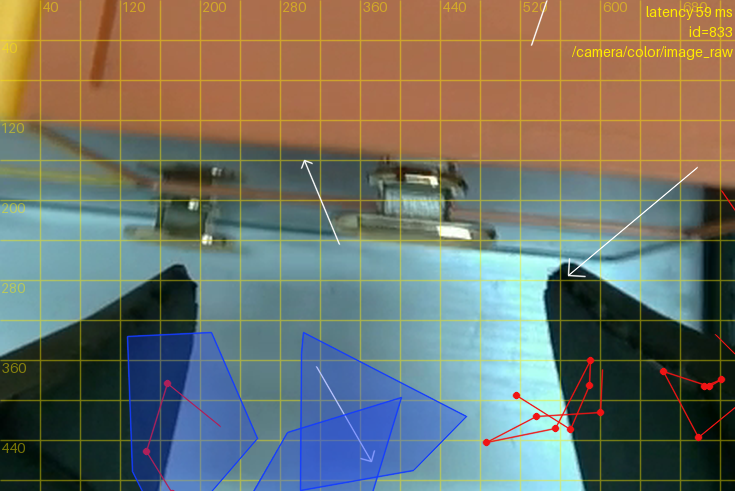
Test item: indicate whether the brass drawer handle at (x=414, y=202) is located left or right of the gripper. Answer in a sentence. The brass drawer handle at (x=414, y=202) is positioned to the gripper's right.
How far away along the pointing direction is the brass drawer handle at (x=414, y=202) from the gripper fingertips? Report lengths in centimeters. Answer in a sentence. To be level with the brass drawer handle at (x=414, y=202), the gripper must still advance 1.5 centimetres.
